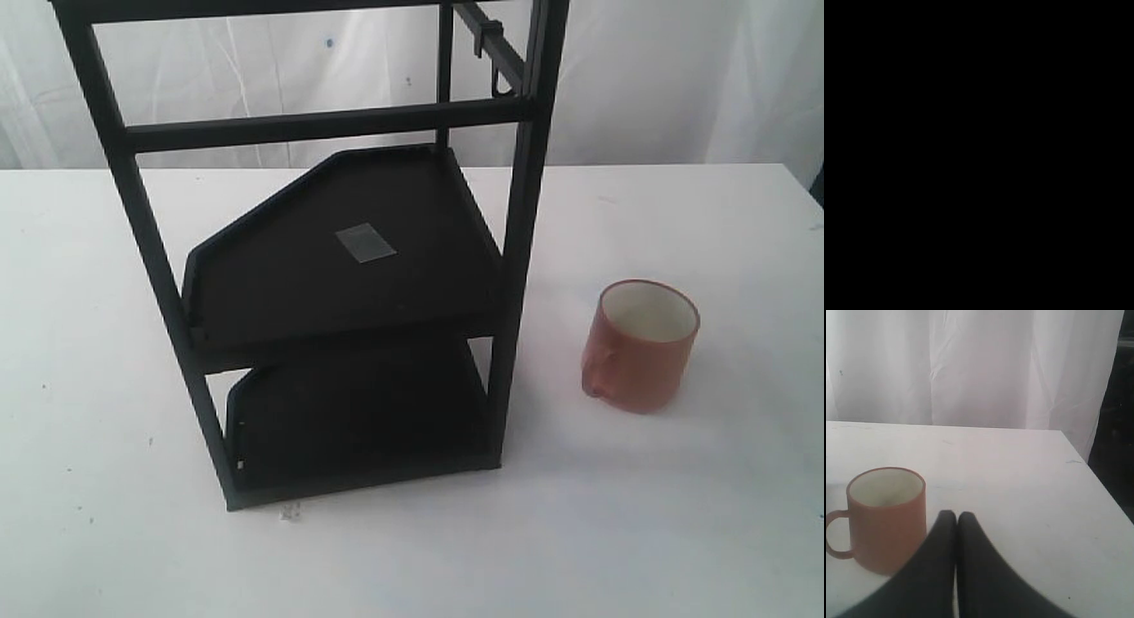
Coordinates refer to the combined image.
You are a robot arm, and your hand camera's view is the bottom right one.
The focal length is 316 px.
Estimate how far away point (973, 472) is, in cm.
54.9
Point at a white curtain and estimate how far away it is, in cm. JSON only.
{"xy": [945, 367], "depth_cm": 76.7}
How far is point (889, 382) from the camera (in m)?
0.79
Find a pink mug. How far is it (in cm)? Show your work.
Pixel: (885, 518)
Opposite edges: (853, 558), (915, 472)
Size in the image = sqrt((915 - 853)**2 + (558 - 472)**2) = 106 px
Actual size ~ 11.3 cm
Depth = focal length * actual size / size in the image = 316 * 11.3 / 106 = 33.7 cm
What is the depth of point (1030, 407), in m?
0.82
